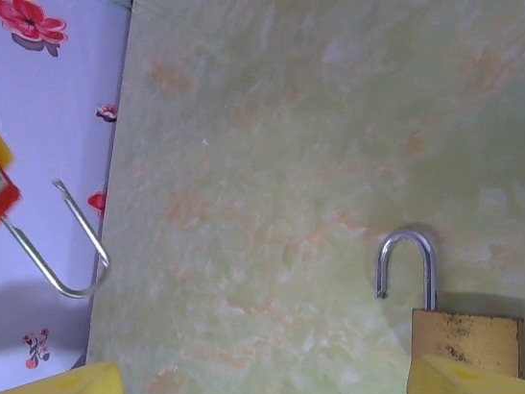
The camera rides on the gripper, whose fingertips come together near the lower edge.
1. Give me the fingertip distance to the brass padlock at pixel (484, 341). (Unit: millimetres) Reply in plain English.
Measured from the fingertips, the brass padlock at pixel (484, 341) is 121 mm away.
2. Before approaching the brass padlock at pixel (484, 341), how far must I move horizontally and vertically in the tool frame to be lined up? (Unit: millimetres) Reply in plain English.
In the gripper's frame, pointing the fingers straight at the brass padlock at pixel (484, 341) calls for a shift of 98 mm to the right and 41 mm down.
